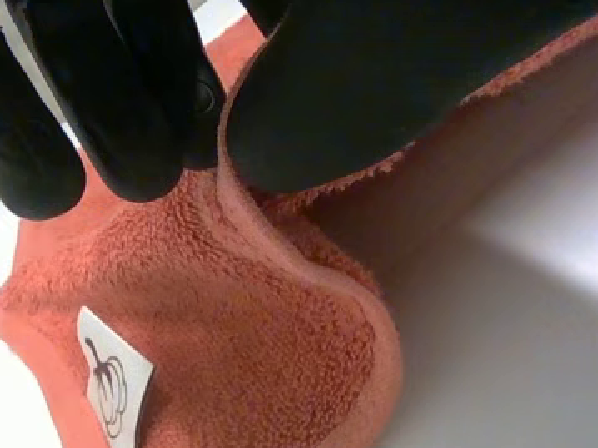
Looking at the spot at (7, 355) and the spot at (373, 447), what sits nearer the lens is the spot at (373, 447).
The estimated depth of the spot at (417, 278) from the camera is 17 cm.
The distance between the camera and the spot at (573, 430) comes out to 12 cm.
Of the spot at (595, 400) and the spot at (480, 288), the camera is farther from the spot at (480, 288).
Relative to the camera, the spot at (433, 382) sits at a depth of 15 cm.
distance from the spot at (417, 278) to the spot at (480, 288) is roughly 2 cm
